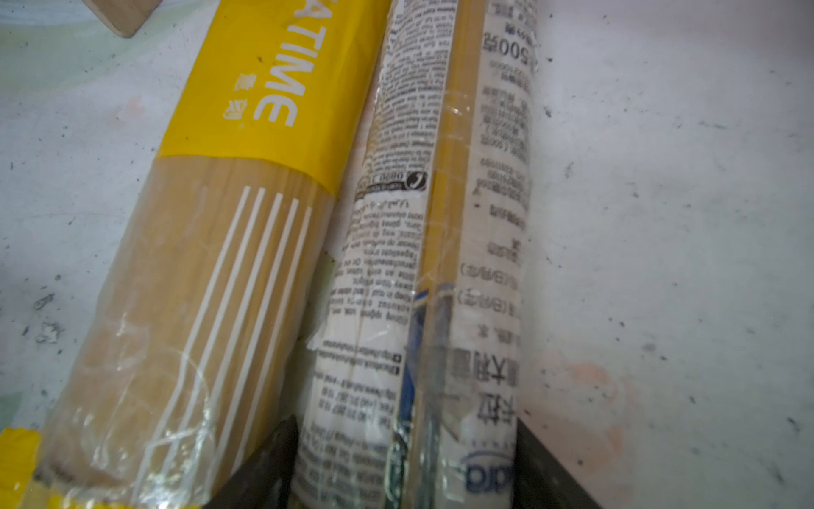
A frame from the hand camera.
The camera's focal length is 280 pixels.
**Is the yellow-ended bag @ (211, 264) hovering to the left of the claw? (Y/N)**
Y

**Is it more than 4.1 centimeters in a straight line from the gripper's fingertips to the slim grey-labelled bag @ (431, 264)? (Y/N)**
Y

